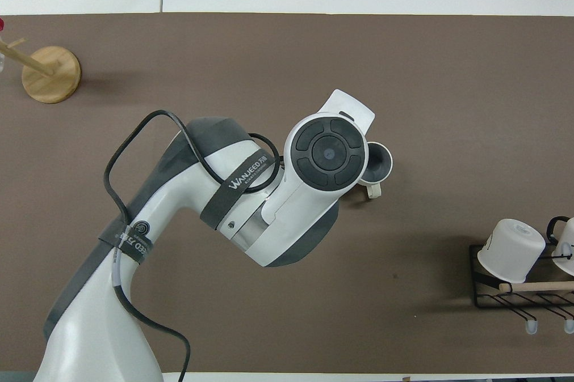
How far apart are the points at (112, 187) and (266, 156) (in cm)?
60.1
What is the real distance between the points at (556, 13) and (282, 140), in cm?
69.8
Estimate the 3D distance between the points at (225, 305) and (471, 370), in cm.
53.5
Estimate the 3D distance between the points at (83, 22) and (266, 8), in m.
0.425
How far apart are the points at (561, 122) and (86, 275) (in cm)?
94.2
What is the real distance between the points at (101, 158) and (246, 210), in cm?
63.1
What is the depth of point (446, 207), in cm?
84.8
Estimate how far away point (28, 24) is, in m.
0.911
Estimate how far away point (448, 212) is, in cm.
84.7
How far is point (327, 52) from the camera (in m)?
0.886
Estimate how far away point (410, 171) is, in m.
0.856
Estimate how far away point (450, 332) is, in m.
0.818
